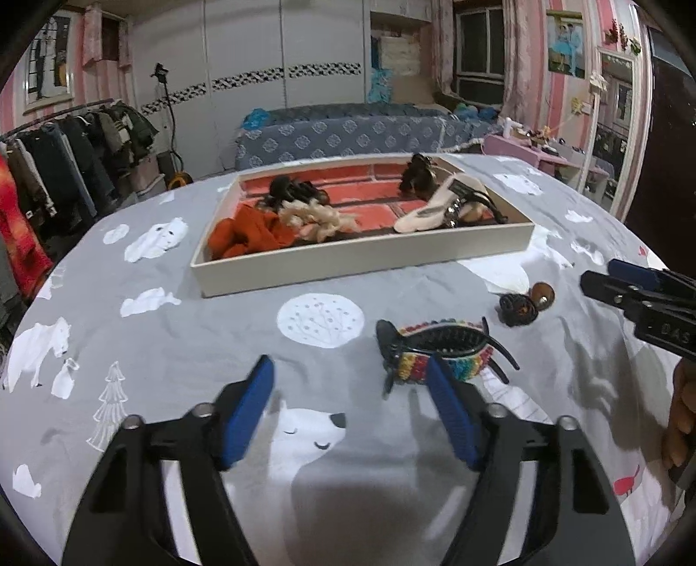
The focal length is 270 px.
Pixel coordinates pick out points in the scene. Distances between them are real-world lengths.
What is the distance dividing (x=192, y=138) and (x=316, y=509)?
364.5cm

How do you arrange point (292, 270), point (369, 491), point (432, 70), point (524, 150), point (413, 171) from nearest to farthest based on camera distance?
point (369, 491), point (292, 270), point (413, 171), point (524, 150), point (432, 70)

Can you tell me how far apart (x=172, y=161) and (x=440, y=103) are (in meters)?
3.397

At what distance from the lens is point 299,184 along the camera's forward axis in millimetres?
286

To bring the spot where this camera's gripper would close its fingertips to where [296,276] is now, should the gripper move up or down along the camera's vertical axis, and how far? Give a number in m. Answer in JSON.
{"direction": "up", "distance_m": 0.043}

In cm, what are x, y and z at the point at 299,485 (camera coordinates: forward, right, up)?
(10.3, -2.4, -9.7)

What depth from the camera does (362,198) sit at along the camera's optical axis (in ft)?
1.103

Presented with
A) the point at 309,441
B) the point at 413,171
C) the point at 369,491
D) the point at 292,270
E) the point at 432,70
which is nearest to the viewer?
the point at 369,491

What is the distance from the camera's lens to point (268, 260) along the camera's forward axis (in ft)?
0.644

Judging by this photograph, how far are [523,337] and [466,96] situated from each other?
3.693 meters

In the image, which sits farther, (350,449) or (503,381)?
(503,381)

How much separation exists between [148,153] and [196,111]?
1.045m

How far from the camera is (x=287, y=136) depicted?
127.1 centimetres

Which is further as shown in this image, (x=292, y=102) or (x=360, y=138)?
(x=292, y=102)

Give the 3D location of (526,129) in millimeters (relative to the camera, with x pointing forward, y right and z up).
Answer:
(1499, 1413, 1243)

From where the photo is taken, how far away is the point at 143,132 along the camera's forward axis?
151.4 centimetres

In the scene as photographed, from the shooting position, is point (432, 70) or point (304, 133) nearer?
point (304, 133)

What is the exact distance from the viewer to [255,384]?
9.1cm

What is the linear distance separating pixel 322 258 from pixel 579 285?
25.6 centimetres

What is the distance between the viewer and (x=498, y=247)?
0.767 ft

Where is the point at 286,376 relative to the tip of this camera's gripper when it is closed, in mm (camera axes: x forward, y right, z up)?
(23, -38, -20)

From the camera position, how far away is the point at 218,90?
227.5 cm

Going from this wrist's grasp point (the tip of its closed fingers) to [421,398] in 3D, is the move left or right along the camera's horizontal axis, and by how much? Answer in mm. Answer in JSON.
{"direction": "right", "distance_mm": 42}

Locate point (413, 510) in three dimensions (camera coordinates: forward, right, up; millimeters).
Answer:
(90, 30, -105)

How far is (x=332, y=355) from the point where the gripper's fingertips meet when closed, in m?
0.037

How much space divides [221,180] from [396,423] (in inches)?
19.88

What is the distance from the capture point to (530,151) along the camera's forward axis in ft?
4.091
